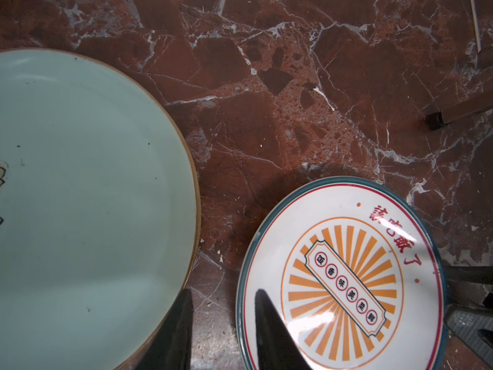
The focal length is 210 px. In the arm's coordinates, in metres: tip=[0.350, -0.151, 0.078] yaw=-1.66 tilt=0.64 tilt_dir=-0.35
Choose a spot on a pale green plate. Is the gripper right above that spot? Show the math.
Pale green plate: at (76, 192)
Spot straight below the gripper: (210, 266)
Offset right in the picture: about -0.093 m
Offset up in the picture: about 0.051 m
Picture right, in the arm's axes = (cos(yaw), sin(yaw)) = (cos(-1.66), sin(-1.66)) = (-0.089, -0.996)
Picture up, in the arm's axes = (-sin(yaw), cos(yaw)) = (0.996, -0.089)
Move = offset right * picture right + offset up * picture up = -0.093 * (-0.089, -0.996) + 0.051 * (0.996, -0.089) = (0.059, 0.088) m
Goal = tip + move = (0.350, -0.151) + (0.059, 0.088) = (0.409, -0.063) m
Distance to move = sqrt(0.059^2 + 0.088^2) = 0.106 m
Lined up (within 0.02 m)? 0.106 >= 0.02, so no
